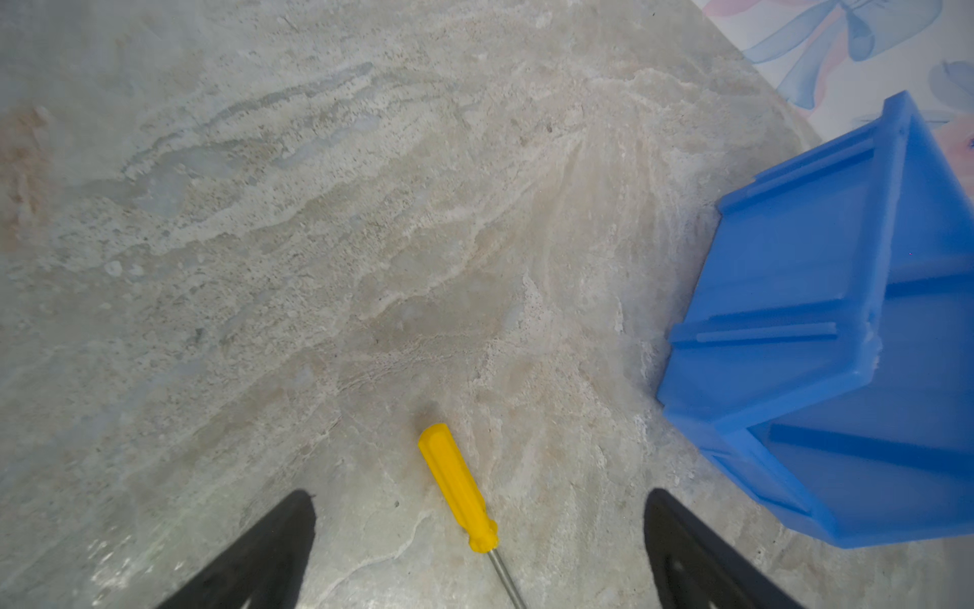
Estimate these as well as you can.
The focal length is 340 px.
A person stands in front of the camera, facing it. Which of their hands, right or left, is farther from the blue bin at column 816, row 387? right
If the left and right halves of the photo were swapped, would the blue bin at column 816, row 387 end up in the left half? yes
